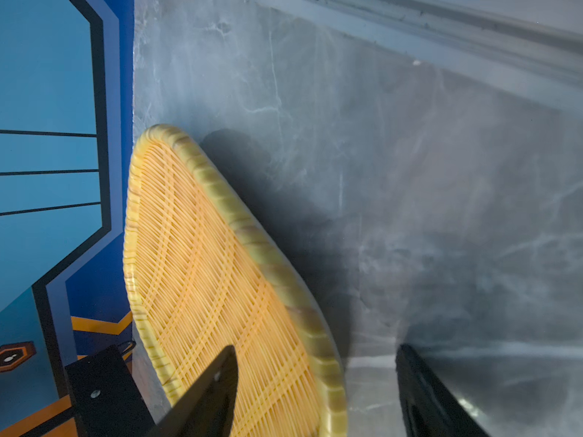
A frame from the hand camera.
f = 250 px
What's the distance between the gripper's fingertips and the yellow woven tray at (208, 270)?
A) 2.4 inches
B) 4.2 inches
C) 7.3 inches
D) 1.4 inches
B
